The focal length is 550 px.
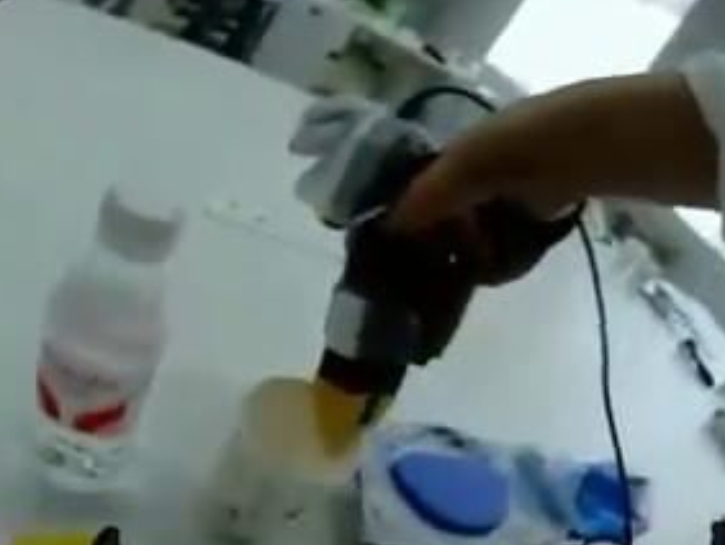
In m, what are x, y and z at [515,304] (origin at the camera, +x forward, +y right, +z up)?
(0.774, 0.223, -0.046)

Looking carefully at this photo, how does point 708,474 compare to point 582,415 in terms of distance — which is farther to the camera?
point 708,474

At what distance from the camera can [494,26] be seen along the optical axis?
14.699 ft

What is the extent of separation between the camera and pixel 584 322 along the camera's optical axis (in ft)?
2.898

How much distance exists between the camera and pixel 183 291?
0.428m

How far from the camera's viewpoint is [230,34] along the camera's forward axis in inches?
103.93

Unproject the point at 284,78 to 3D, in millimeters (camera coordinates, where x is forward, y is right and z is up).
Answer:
(3054, -469, 1141)

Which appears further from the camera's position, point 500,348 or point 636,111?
point 500,348

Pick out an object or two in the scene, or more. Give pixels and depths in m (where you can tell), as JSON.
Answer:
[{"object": "blue-and-white packet", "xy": [461, 494], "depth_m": 0.386}, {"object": "clear water bottle", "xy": [101, 348]}, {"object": "pale paper cup", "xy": [268, 469], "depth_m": 0.258}]

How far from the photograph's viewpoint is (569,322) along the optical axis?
0.842m

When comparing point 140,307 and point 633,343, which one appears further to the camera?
point 633,343

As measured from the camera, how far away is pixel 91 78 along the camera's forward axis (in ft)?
2.100

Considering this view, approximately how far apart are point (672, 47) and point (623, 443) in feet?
10.245

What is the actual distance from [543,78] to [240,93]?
348.0 centimetres

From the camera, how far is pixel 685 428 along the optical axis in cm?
77.4

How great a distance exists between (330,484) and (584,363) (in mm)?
586

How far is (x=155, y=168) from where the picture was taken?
55.2 centimetres

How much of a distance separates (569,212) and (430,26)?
570.9 centimetres
